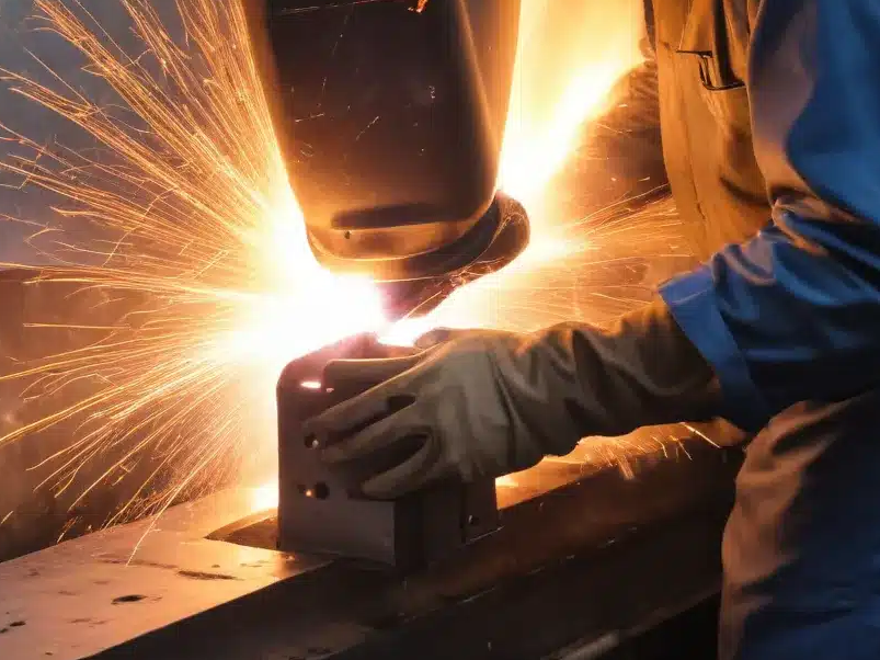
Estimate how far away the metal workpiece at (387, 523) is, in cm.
140.4
